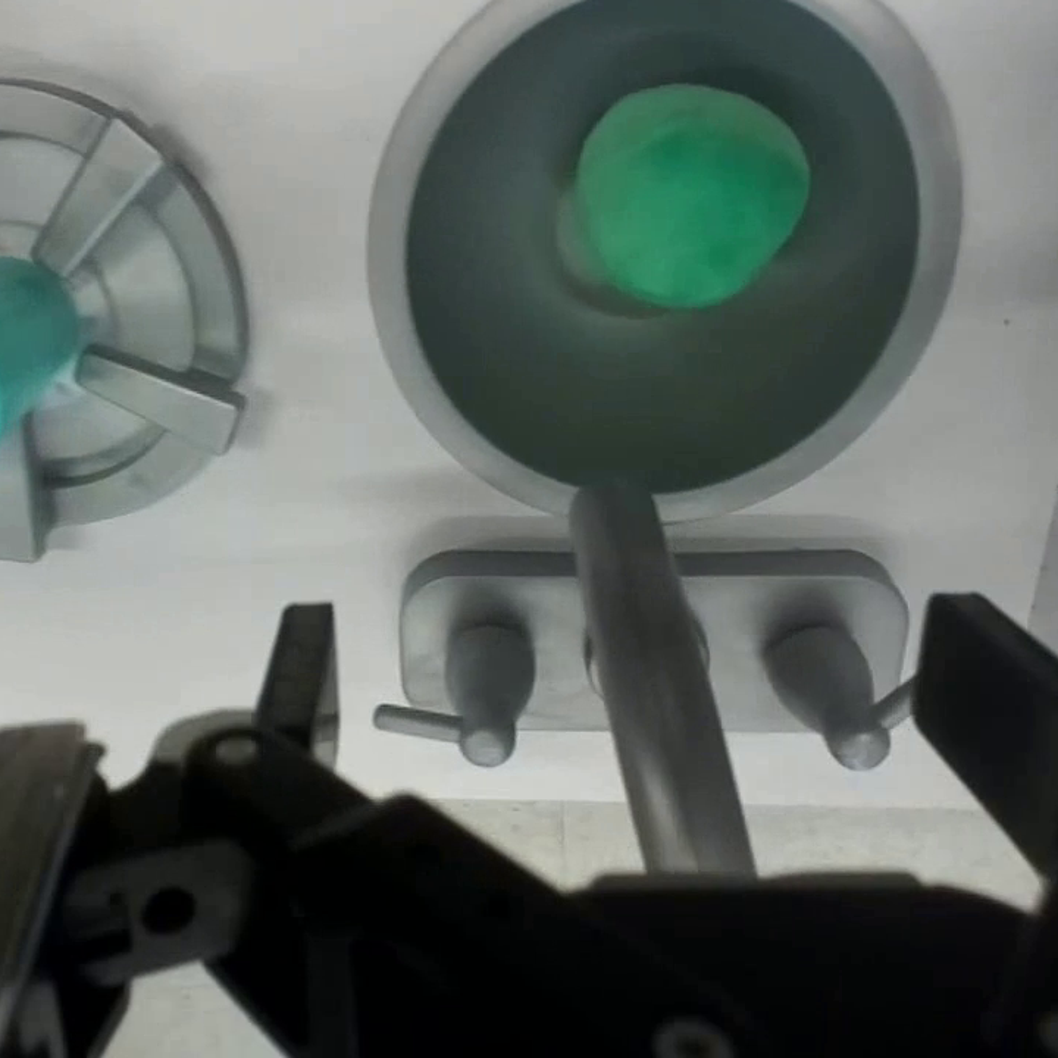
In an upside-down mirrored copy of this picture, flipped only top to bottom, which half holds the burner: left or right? Left.
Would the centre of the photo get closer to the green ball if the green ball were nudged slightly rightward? No.
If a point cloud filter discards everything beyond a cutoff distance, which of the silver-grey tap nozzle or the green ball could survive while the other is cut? The silver-grey tap nozzle.
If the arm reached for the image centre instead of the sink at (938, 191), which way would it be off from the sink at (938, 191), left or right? Left.
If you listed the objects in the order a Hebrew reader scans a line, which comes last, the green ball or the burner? The burner.
